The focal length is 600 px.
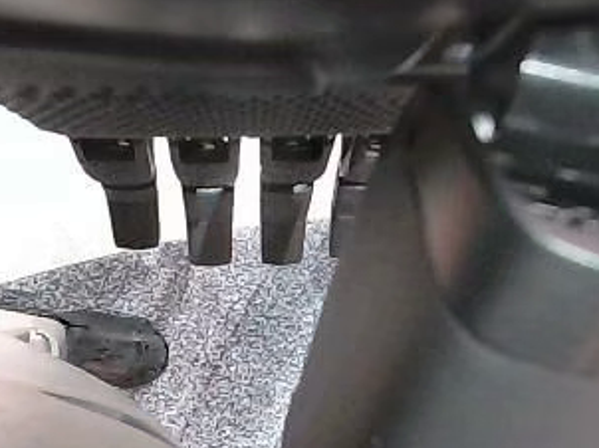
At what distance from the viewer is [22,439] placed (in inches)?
3.60

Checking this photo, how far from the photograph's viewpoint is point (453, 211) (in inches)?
2.53

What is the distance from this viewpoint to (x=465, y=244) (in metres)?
0.06

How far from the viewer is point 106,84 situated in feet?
0.23

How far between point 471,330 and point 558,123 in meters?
0.02

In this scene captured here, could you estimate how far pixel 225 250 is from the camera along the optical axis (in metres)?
0.18

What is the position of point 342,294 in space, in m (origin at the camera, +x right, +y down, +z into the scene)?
(0.006, 0.010, 0.083)

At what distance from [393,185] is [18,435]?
2.80 inches

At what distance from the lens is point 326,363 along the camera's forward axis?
0.09 meters

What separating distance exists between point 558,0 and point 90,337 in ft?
1.72

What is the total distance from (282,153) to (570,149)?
92 mm

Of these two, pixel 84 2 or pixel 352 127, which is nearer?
pixel 84 2

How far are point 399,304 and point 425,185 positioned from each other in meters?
0.01

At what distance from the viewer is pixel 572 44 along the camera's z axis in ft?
0.20

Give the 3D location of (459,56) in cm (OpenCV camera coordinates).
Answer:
(1.6, -1.7, 6.4)

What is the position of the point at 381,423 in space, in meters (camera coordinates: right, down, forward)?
(0.010, 0.025, 0.075)

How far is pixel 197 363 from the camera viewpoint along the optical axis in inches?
22.87

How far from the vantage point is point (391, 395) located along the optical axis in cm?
7.3

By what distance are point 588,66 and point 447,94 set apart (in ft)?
0.04
